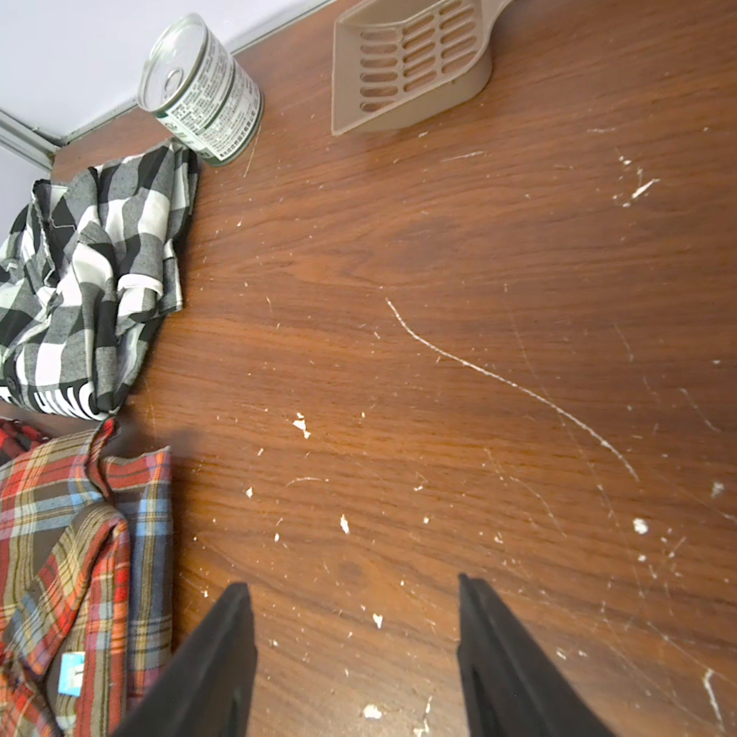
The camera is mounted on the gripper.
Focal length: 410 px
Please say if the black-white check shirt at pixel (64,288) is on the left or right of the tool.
Left.

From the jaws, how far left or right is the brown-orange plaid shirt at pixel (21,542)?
Left by 9.6 inches.

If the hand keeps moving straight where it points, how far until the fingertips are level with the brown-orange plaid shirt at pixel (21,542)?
Around 6.5 inches.

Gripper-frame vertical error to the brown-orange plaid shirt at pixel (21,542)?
Down by 6.6 inches.

